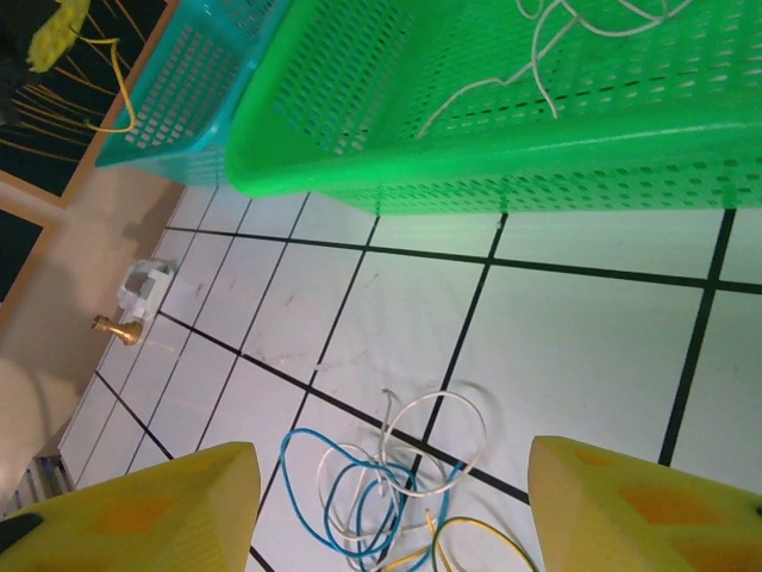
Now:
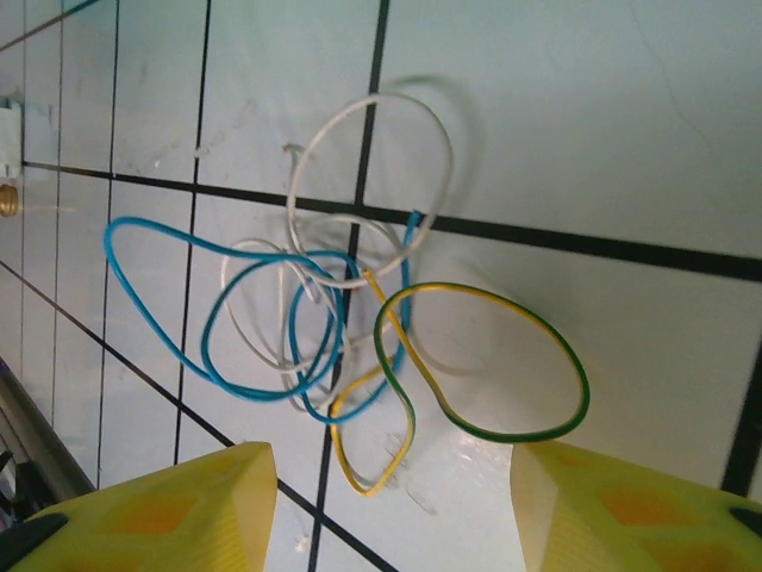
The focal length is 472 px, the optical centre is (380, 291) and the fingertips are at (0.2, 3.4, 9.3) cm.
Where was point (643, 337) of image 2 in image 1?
out of view
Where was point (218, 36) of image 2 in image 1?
[353, 304]
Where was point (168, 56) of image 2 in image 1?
[312, 298]
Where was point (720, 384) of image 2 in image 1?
out of view
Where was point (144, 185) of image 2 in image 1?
[266, 370]
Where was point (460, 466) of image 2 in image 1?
out of view
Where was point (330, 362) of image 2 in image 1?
[388, 541]
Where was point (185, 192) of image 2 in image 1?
[300, 388]
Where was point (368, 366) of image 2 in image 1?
[409, 550]
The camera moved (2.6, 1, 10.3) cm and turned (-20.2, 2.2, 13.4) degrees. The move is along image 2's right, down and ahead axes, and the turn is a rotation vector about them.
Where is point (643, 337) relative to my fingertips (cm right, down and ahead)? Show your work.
In image 1: out of view, so can't triangulate
Estimated depth ≈ 9.0 cm
Right of the camera = (x - centre x) * depth / focal length = (643 - 380) * 9.0 / 472 = 5.0 cm
Down from the camera = (y - centre y) * depth / focal length = (337 - 291) * 9.0 / 472 = 0.9 cm
From the fingertips = (right, down, depth) - fingertips = (5.0, 0.9, 9.0) - (0.2, 3.4, 9.3) = (4.8, -2.5, -0.3) cm
Would closing now pinch that exact spot? no
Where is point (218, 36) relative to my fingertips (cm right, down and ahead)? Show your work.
In image 1: (353, 304)
Lens distortion: small
Without the rotation = (353, 304) rotated by (20.2, -2.2, -13.4) degrees = (317, 142)
Parallax in y = 142 - 36 = 106 px
Pixels from centre = 142 - 291 = -149 px
Depth = (focal length * move down - pixels from centre * move ahead) / parallax = (472 * 1 - (-149) * 10.3) / 106 = (472 - (-1534.7)) / 106 = 2006.7 / 106 = 18.9 cm
Right of the camera = (x - centre x) * depth / focal length = (218 - 380) * 18.9 / 472 = -6.5 cm
Down from the camera = (y - centre y) * depth / focal length = (36 - 291) * 18.9 / 472 = -10.2 cm
From the fingertips = (right, down, depth) - fingertips = (-6.5, -10.2, 18.9) - (0.2, 3.4, 9.3) = (-6.7, -13.6, 9.6) cm
Would closing now pinch that exact spot? no
